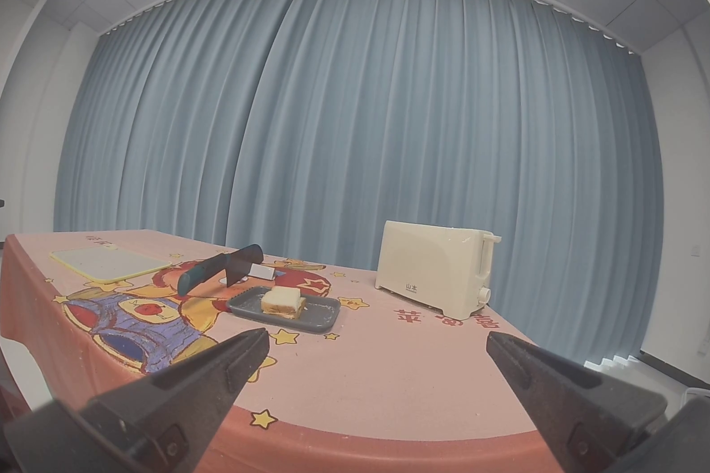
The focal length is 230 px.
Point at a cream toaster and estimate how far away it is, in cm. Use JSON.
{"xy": [435, 267], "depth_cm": 41.0}
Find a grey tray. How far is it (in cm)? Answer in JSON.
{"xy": [318, 315], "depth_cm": 32.5}
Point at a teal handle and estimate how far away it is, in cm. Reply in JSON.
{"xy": [218, 267], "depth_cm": 31.5}
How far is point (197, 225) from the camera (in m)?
1.19
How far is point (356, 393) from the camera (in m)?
0.18
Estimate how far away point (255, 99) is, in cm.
115.6
